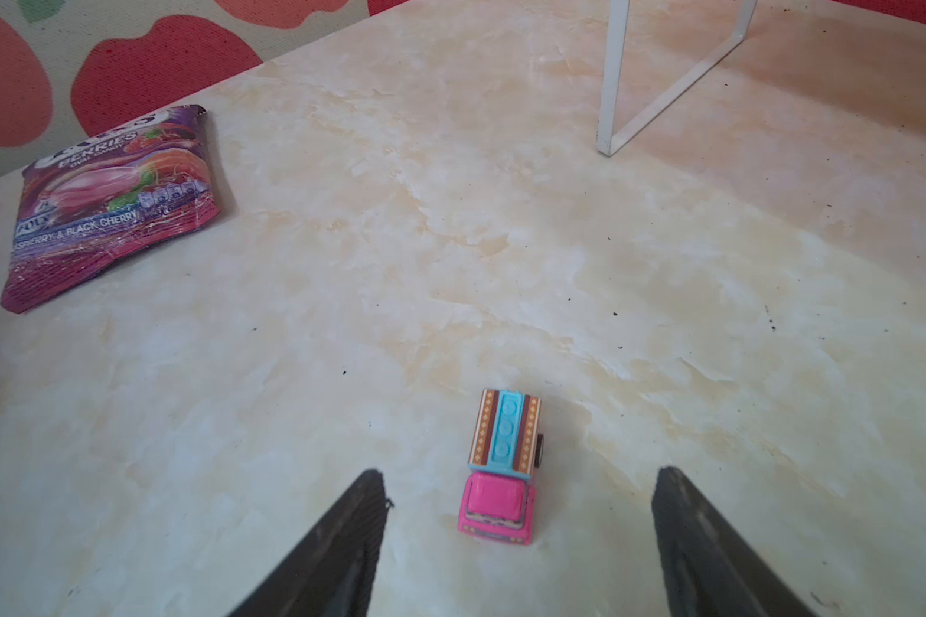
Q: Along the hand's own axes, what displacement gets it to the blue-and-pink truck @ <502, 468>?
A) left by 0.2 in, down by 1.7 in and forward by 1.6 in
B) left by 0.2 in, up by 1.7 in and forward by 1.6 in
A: A
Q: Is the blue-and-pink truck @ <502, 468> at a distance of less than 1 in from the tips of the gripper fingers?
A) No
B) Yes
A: A
